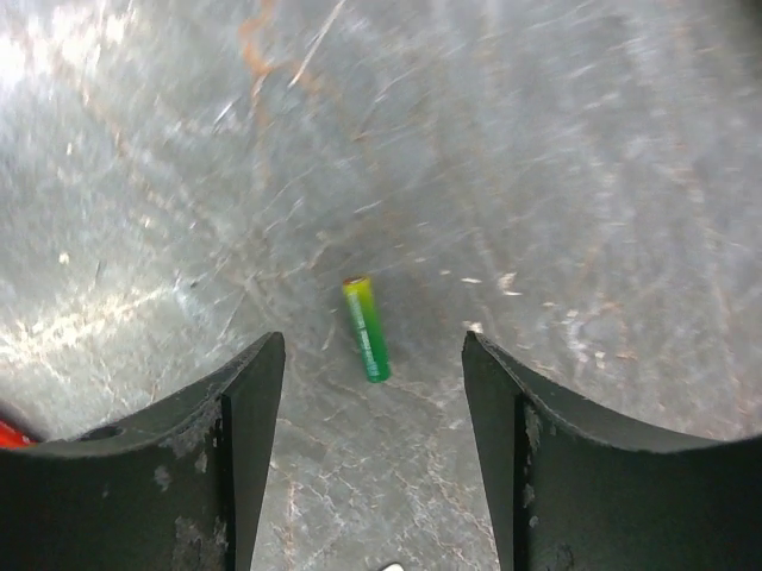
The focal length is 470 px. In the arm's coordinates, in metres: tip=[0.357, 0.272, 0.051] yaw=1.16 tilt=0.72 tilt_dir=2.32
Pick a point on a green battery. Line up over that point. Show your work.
Green battery: pixel (358, 292)
Spot straight below the gripper: (342, 313)
Offset right in the picture ≈ 0.006 m
Offset up in the picture ≈ 0.009 m
Picture right, in the arm's axes = (cos(yaw), sin(yaw)) = (cos(1.16), sin(1.16)) = (0.399, 0.917)
Picture up, in the arm's axes = (-sin(yaw), cos(yaw)) = (-0.917, 0.399)
Move = offset right * picture right + offset up * picture up = 0.006 * (0.399, 0.917) + 0.009 * (-0.917, 0.399) = (-0.006, 0.009) m
New position = tip + move = (0.357, 0.272) + (-0.006, 0.009) = (0.351, 0.281) m
Length of the move = sqrt((-0.006)^2 + 0.009^2) = 0.011 m
Lined up before moving (within 0.02 m)? 0.011 < 0.02, so yes
